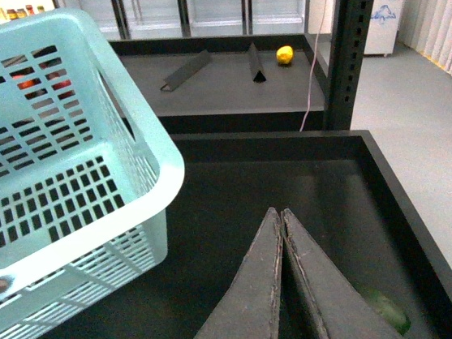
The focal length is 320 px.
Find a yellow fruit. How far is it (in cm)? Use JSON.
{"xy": [285, 54], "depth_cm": 126.7}
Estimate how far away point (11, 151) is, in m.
0.419
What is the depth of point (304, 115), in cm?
84.8
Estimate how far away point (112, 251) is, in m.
0.246
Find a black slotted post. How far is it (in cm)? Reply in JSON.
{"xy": [349, 39], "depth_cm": 65.7}
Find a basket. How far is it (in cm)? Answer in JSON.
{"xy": [90, 153], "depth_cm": 44.8}
